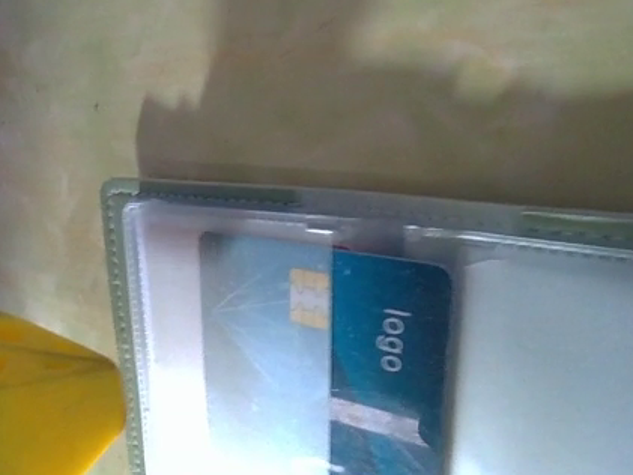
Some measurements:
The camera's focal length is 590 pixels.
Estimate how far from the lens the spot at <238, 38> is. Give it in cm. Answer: 12.1 cm
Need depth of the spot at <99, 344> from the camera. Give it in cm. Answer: 17.2 cm
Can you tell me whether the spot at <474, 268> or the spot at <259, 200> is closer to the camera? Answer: the spot at <474, 268>
